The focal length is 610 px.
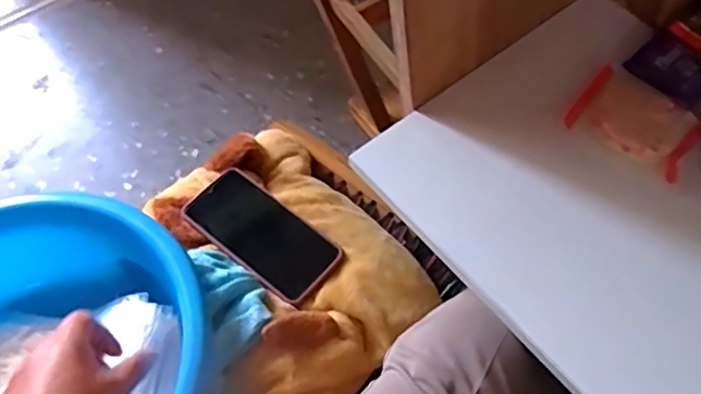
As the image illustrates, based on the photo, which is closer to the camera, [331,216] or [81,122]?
[331,216]

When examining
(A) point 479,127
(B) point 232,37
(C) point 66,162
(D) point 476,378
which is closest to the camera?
(D) point 476,378

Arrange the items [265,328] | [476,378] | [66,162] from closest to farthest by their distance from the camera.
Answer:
1. [476,378]
2. [265,328]
3. [66,162]

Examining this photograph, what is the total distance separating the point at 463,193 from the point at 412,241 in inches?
3.81

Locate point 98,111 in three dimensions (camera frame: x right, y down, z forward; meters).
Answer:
(-0.491, -0.167, 1.234)

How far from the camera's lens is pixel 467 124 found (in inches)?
23.25

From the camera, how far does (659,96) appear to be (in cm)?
56.8

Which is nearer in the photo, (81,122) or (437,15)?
(437,15)

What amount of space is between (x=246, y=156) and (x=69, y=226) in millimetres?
190

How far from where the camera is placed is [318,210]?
0.648 metres

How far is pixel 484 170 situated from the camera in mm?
586

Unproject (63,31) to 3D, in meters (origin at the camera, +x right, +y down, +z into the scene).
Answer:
(-0.630, -0.365, 1.397)

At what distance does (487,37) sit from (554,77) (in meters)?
0.079

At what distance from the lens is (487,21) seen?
591 millimetres

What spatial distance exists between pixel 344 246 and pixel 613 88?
1.010 feet

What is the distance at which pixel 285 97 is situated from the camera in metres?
1.224

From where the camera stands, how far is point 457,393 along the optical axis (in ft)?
1.491

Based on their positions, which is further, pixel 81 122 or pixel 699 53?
pixel 81 122

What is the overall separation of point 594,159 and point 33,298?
55.8 centimetres

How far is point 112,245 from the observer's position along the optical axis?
63.4 cm

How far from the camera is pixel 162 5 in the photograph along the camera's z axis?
141.7 centimetres

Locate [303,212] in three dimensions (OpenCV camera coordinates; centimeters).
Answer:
(-4.9, 1.7, 64.4)

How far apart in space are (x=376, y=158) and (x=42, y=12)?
1.182 metres
